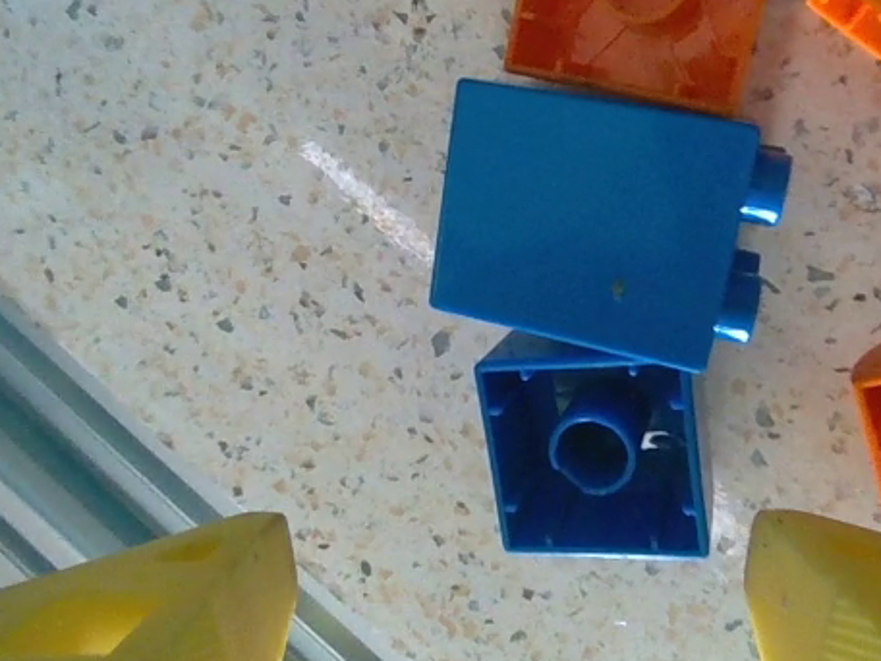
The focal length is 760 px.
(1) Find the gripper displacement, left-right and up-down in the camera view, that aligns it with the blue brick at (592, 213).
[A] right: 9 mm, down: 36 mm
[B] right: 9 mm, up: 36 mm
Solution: [B] right: 9 mm, up: 36 mm
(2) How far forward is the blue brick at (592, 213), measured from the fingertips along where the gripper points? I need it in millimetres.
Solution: 21 mm
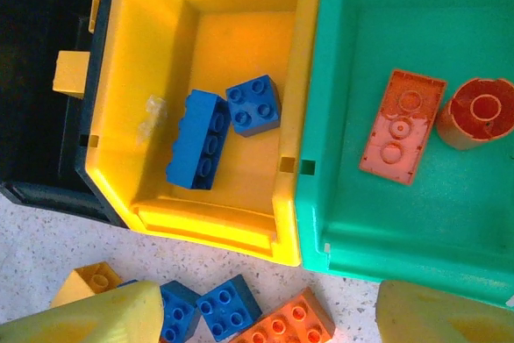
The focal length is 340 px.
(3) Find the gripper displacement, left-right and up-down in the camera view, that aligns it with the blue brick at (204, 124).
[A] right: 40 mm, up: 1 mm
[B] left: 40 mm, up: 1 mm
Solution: [B] left: 40 mm, up: 1 mm
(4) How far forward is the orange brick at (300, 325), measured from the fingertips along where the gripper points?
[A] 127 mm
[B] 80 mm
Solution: [B] 80 mm
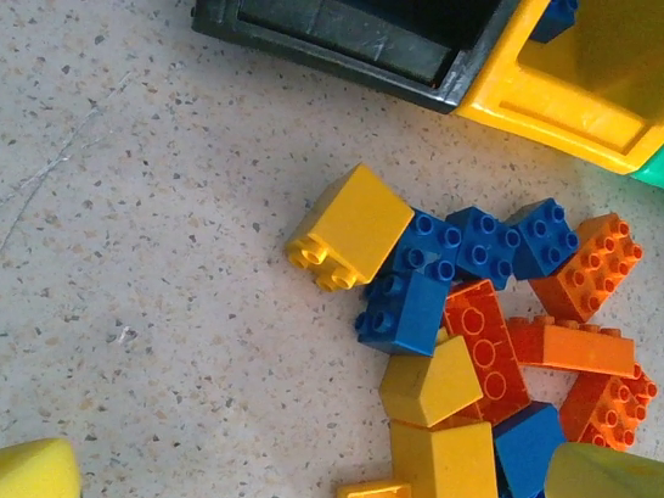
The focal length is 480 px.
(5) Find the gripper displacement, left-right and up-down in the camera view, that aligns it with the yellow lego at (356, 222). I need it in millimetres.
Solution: Right: 18 mm, up: 12 mm
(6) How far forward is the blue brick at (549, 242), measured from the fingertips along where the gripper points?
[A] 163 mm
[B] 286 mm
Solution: [A] 163 mm
